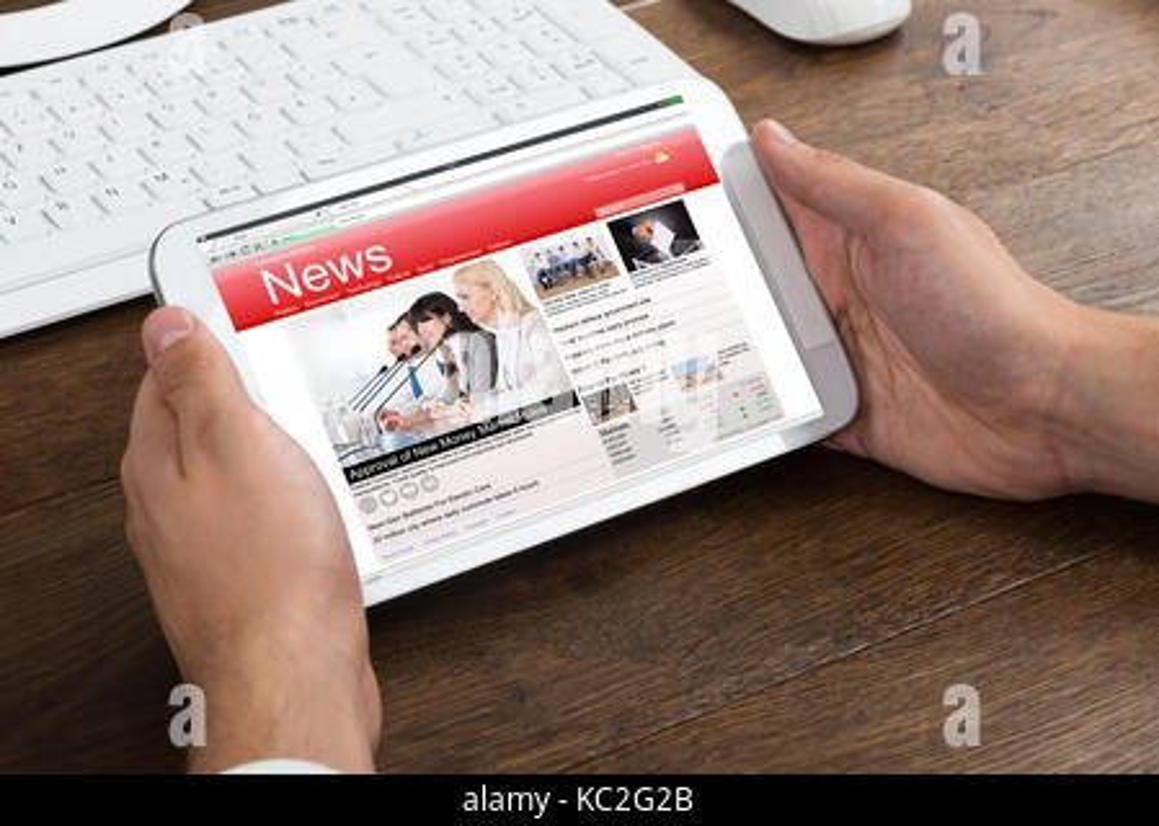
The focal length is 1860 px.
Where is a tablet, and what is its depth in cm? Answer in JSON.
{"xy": [522, 329], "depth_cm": 60.9}
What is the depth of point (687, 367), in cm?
61.8
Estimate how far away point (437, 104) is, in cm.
74.0
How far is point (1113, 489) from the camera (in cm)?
60.7
